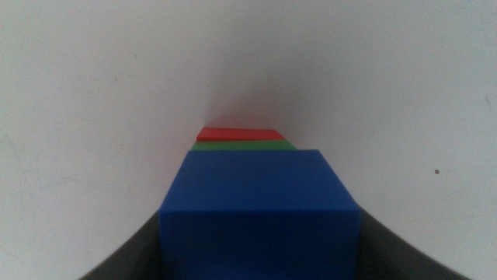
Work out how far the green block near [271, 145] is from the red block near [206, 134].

approx 45 mm

